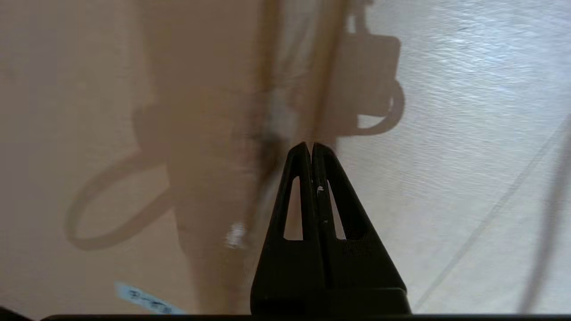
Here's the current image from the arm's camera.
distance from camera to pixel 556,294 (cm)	25
